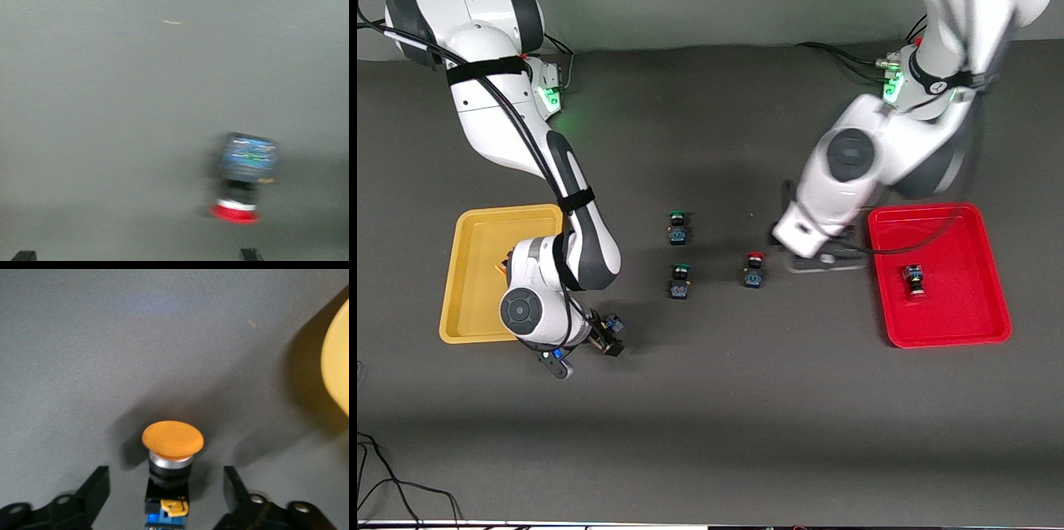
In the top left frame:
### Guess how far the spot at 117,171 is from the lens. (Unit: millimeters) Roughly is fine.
about 324 millimetres

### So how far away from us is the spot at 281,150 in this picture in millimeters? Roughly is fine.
about 329 millimetres

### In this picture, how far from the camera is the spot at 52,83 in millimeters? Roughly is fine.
about 306 millimetres

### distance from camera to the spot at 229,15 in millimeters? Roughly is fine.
about 304 millimetres

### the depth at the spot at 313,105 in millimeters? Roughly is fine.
about 323 millimetres

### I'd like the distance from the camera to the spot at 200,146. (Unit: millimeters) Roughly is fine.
about 324 millimetres

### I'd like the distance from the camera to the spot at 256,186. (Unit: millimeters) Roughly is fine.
about 334 millimetres

